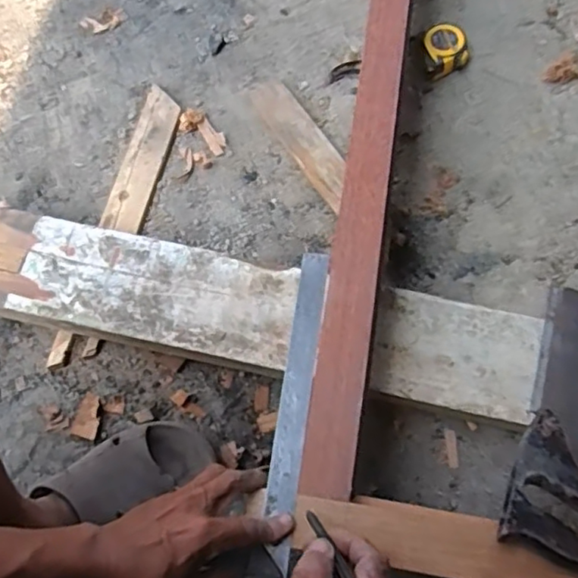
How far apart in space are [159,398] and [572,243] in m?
0.553

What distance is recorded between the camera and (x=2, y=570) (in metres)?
0.390

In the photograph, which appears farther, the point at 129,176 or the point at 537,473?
the point at 129,176

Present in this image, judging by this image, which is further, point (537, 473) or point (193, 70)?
point (193, 70)

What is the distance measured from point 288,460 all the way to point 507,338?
0.299 m

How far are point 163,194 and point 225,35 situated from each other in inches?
11.00

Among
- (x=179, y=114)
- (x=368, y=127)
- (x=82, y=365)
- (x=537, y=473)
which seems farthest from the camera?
(x=179, y=114)

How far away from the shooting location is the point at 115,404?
28.92 inches

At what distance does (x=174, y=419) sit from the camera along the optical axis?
2.377 ft

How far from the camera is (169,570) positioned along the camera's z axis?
0.448 meters

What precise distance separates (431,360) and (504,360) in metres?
0.080

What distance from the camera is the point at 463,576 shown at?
503 mm

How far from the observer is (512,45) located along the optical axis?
884 mm

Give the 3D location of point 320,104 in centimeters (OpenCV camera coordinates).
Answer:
(4.5, -26.1, 85.8)

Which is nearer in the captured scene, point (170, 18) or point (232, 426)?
point (232, 426)

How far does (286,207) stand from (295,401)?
0.328 m

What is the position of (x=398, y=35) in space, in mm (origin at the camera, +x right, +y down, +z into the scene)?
(127, -295, 710)

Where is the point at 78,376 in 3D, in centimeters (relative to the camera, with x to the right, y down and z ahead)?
(-26.2, 10.9, 74.4)

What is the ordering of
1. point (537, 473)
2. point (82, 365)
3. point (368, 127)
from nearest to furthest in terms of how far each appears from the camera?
point (537, 473) → point (368, 127) → point (82, 365)

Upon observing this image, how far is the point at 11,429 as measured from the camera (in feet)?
2.364

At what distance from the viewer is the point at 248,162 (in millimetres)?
831

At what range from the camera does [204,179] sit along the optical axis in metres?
0.824

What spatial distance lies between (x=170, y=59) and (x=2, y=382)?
0.518 metres
